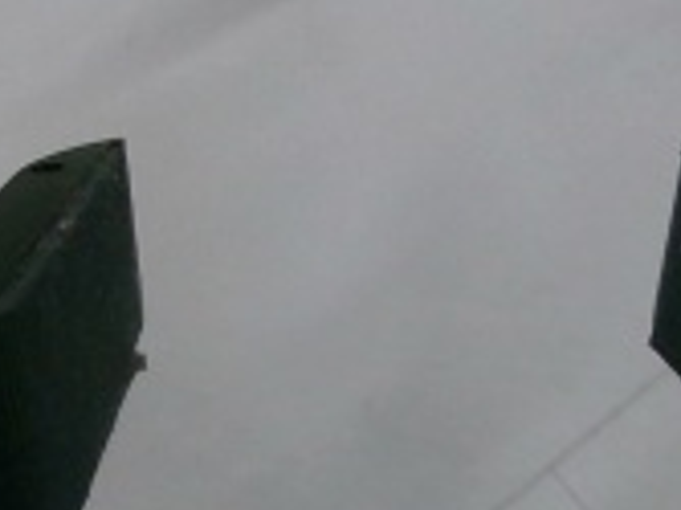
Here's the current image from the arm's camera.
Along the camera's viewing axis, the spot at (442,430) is 6in out.
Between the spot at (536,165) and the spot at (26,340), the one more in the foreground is the spot at (26,340).
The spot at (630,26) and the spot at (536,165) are 2in apart.
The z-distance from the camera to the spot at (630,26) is 8in.
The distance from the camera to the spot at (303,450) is 6in.
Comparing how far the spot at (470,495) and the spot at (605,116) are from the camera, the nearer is the spot at (470,495).
